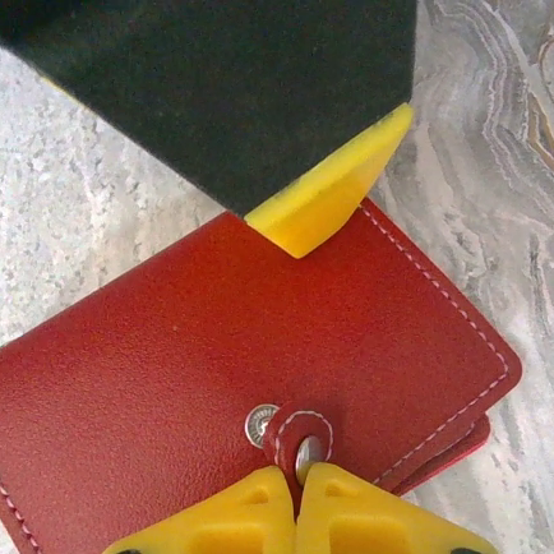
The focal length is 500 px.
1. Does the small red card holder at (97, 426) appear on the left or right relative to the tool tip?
Left.
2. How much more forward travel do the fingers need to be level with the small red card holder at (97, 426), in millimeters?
16 millimeters.
